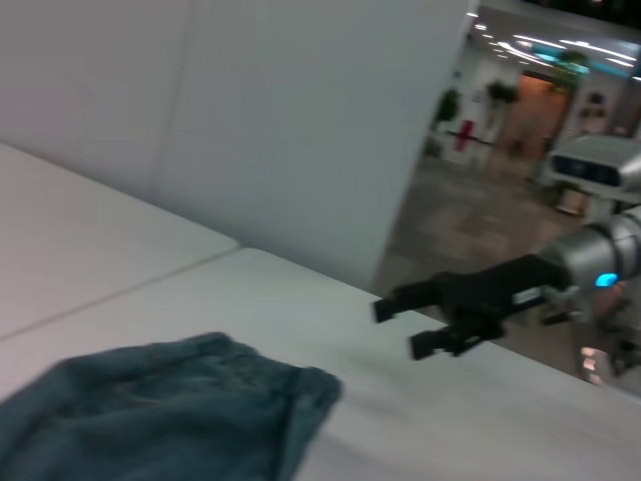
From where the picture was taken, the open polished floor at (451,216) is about 163 inches away.
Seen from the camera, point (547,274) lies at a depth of 21 inches.
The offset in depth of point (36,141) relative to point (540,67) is -164 inches.
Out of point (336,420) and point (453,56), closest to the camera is point (336,420).
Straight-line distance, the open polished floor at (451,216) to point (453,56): 135 inches.
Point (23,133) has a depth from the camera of 41 inches.
